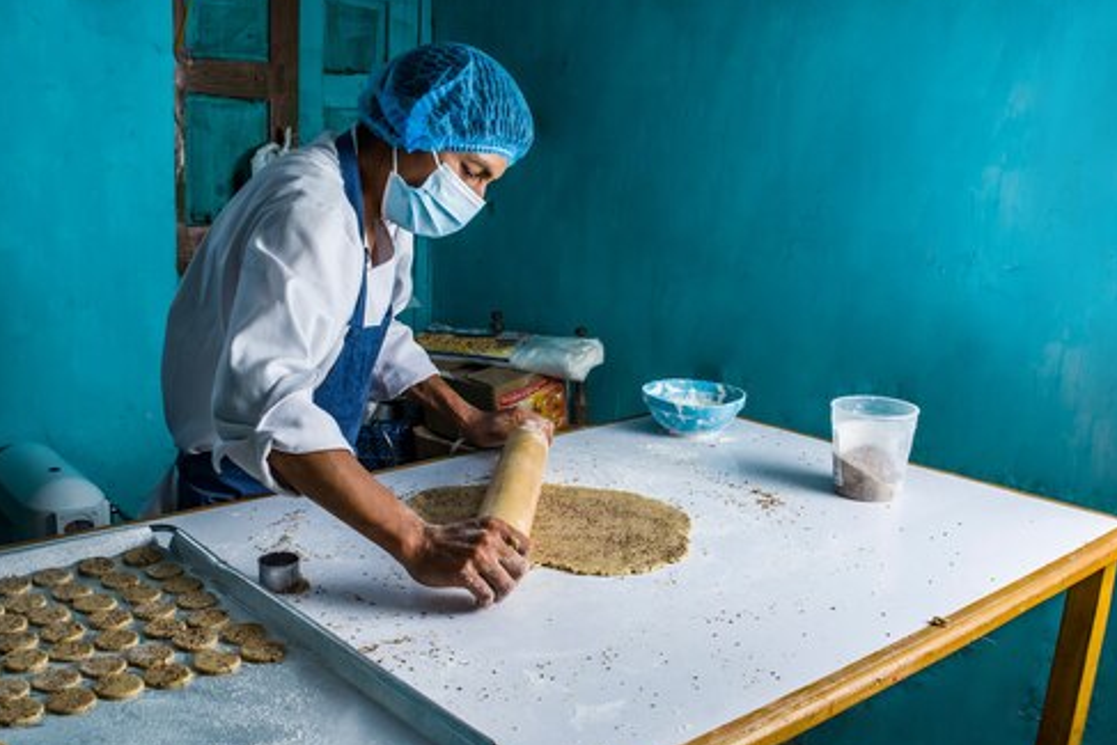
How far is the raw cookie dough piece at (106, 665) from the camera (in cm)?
143.9
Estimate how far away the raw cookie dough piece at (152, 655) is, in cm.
147.0
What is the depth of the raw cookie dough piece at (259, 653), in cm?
147.0
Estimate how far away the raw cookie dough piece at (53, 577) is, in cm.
168.7
